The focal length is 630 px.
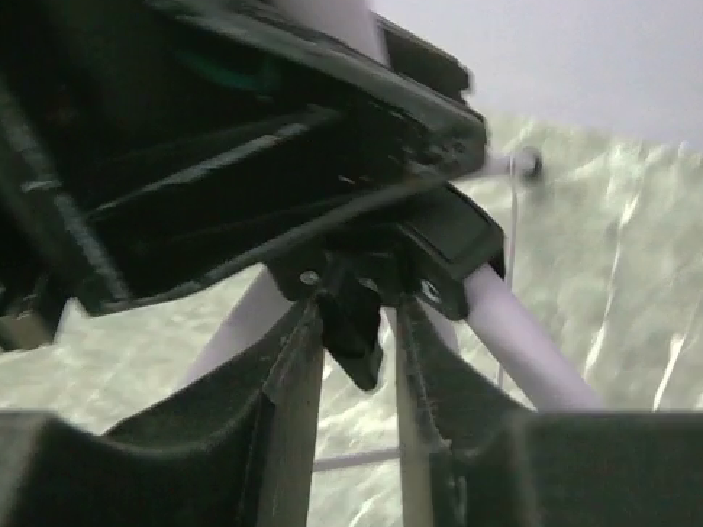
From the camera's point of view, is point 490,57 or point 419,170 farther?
point 490,57

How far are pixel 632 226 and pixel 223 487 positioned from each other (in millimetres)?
389

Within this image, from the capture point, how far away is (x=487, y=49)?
487mm

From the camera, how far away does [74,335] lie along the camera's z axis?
0.476m

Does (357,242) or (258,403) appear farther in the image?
(357,242)

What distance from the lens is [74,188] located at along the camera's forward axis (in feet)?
0.346

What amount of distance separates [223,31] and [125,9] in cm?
1.6

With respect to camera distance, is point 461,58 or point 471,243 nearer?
point 471,243

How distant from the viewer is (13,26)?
0.093m

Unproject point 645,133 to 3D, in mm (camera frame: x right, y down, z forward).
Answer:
(219, -96, 451)

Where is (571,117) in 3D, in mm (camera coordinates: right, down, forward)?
(174, -115, 482)

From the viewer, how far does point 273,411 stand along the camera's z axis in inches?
4.12

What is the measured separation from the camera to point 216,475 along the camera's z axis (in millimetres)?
72

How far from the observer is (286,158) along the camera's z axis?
0.122 metres

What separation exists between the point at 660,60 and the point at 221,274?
39.2 centimetres

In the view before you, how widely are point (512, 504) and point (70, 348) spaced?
475 mm

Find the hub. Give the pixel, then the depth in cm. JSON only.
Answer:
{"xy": [354, 338], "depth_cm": 14.5}

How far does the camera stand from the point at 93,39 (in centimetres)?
10.0
